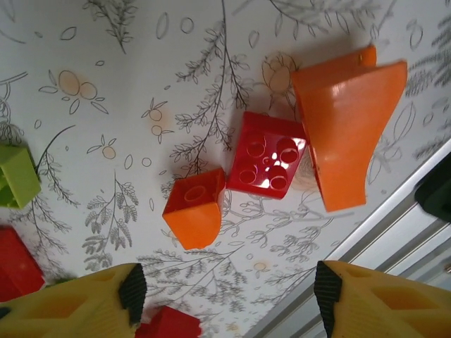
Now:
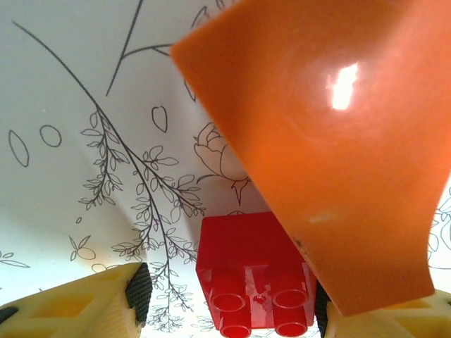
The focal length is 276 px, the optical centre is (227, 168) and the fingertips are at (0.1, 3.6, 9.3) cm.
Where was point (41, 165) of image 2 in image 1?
[168, 42]
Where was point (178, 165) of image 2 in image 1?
[248, 71]
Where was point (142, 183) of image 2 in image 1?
[222, 75]
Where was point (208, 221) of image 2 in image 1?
[248, 113]
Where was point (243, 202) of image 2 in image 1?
[272, 108]
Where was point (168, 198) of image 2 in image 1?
[231, 90]
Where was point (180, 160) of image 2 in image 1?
[251, 68]
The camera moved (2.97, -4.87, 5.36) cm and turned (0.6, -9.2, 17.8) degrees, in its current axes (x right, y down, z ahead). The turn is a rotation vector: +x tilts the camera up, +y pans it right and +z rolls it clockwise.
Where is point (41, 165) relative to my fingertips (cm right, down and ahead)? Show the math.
In image 1: (168, 42)
Lens distortion: small
Corrected for the turn = (168, 42) rotated by (-0.6, 9.2, -17.8) degrees = (179, 66)
Shift in x = 179 - 41 = 138 px
Pixels from centre = 179 - 227 = -48 px
Depth = (focal length * move right - pixels from centre * move ahead) / shift = (276 * 2.97 - (-48) * 5.36) / 138 = (819.72 - (-257.28)) / 138 = 1077 / 138 = 7.8 cm
Right of the camera = (x - centre x) * depth / focal length = (41 - 227) * 7.8 / 276 = -5.3 cm
Down from the camera = (y - centre y) * depth / focal length = (165 - 168) * 7.8 / 276 = -0.1 cm
Offset = (right, down, depth) - fingertips = (-5.3, -0.1, 7.8) - (0.1, 3.6, 9.3) = (-5.4, -3.7, -1.5) cm
Between the fingers? no
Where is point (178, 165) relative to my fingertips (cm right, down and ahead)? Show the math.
In image 1: (248, 71)
Lens distortion: small
Corrected for the turn = (248, 71) rotated by (-0.6, 9.2, -17.8) degrees = (262, 64)
Shift in y = 64 - 165 = -101 px
Pixels from centre = 64 - 168 = -104 px
Depth = (focal length * move down - pixels from centre * move ahead) / shift = (276 * (-4.87) - (-104) * 5.36) / (-101) = (-1344.12 - (-557.44)) / (-101) = -786.68 / (-101) = 7.8 cm
Right of the camera = (x - centre x) * depth / focal length = (178 - 227) * 7.8 / 276 = -1.4 cm
Down from the camera = (y - centre y) * depth / focal length = (165 - 168) * 7.8 / 276 = -0.1 cm
Offset = (right, down, depth) - fingertips = (-1.4, -0.1, 7.8) - (0.1, 3.6, 9.3) = (-1.5, -3.7, -1.5) cm
Between the fingers? no
